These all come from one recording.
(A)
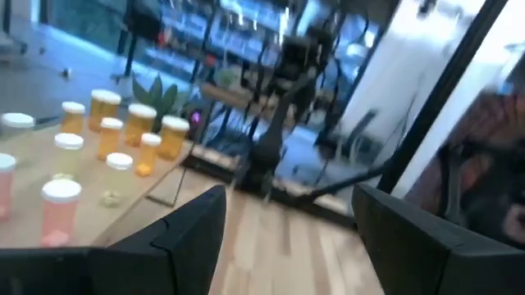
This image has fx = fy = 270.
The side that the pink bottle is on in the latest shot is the left.
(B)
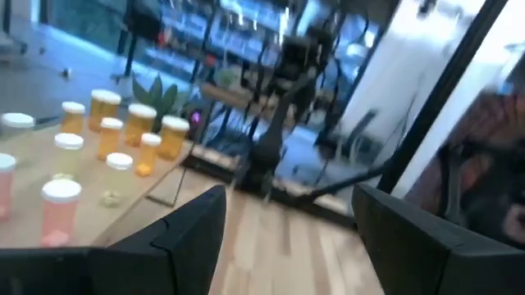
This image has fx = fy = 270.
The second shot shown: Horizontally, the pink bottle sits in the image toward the left.
